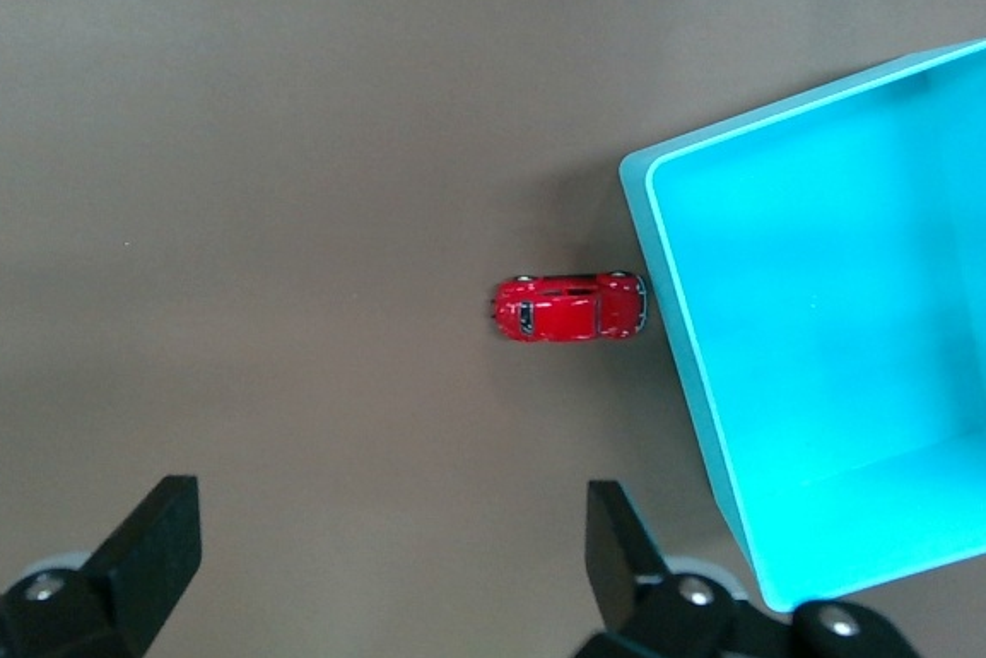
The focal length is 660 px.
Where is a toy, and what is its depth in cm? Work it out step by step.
Position in the image: (568, 306)
Opposite edges: (494, 312), (646, 304)
Size in the image = √((646 - 494)² + (312 - 304)²) = 152 px
Actual size ≈ 10.9 cm
Distance from the camera = focal length × actual size / size in the image = 660 × 10.9 / 152 = 47.3 cm
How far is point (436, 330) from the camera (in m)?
0.50
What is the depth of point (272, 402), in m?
0.51
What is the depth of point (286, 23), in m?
0.45
